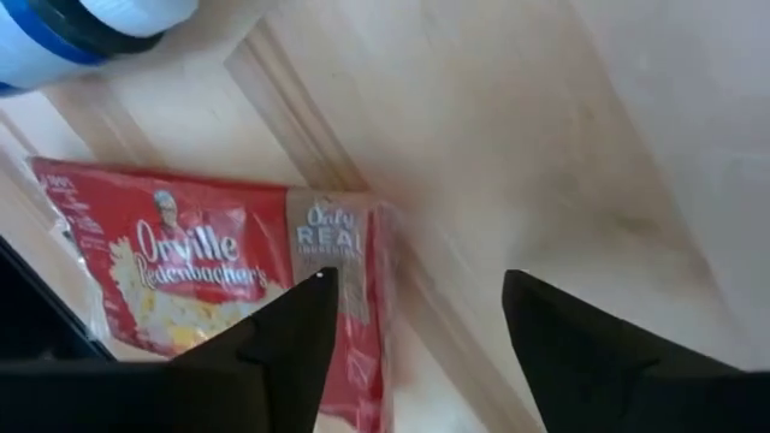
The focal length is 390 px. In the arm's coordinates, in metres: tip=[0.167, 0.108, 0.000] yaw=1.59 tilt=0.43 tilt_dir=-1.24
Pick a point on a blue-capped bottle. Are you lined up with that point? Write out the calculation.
Blue-capped bottle: at (63, 35)
Spot straight below the gripper: (445, 247)
Offset right in the image: about -0.095 m
Offset up in the image: about 0.063 m
Image right, in the arm's axes = (cos(yaw), sin(yaw)) = (cos(1.59), sin(1.59)) = (-0.019, 1.000)
Image up, in the arm's axes = (-sin(yaw), cos(yaw)) = (-1.000, -0.019)
Move = offset right * image right + offset up * image up = -0.095 * (-0.019, 1.000) + 0.063 * (-1.000, -0.019) = (-0.061, -0.096) m
Goal = tip + move = (0.167, 0.108) + (-0.061, -0.096) = (0.106, 0.012) m
Distance to move = sqrt((-0.061)^2 + (-0.096)^2) = 0.114 m
Lined up (within 0.02 m)? 0.114 >= 0.02, so no
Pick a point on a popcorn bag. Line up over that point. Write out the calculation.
Popcorn bag: at (199, 245)
Spot straight below the gripper: (445, 247)
Offset right in the image: about -0.088 m
Offset up in the image: about -0.009 m
Image right, in the arm's axes = (cos(yaw), sin(yaw)) = (cos(1.59), sin(1.59)) = (-0.019, 1.000)
Image up, in the arm's axes = (-sin(yaw), cos(yaw)) = (-1.000, -0.019)
Move = offset right * image right + offset up * image up = -0.088 * (-0.019, 1.000) + (-0.009) * (-1.000, -0.019) = (0.011, -0.088) m
Goal = tip + move = (0.167, 0.108) + (0.011, -0.088) = (0.178, 0.020) m
Distance to move = sqrt(0.011^2 + (-0.088)^2) = 0.089 m
Already lined up (within 0.02 m)? 0.089 >= 0.02, so no
